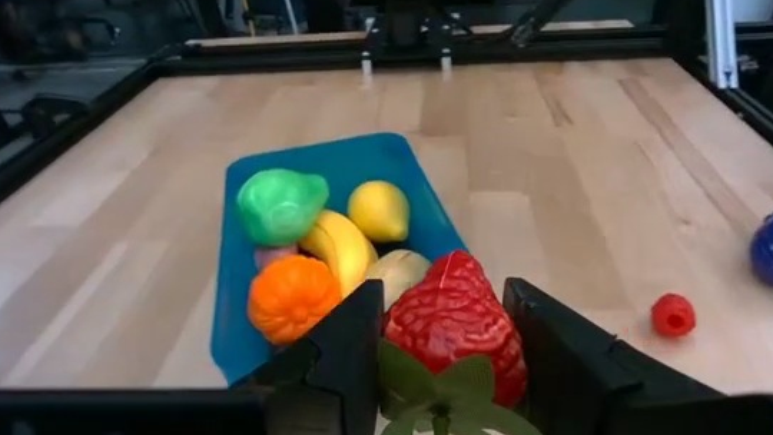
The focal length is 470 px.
Tell me the width of the lemon in the real world.
Close to 4.1 centimeters.

I'd like to know the width of the green vegetable.
5.2 centimeters or so.

For the red strawberry and the banana, which is farther from the camera?
The banana is the more distant one.

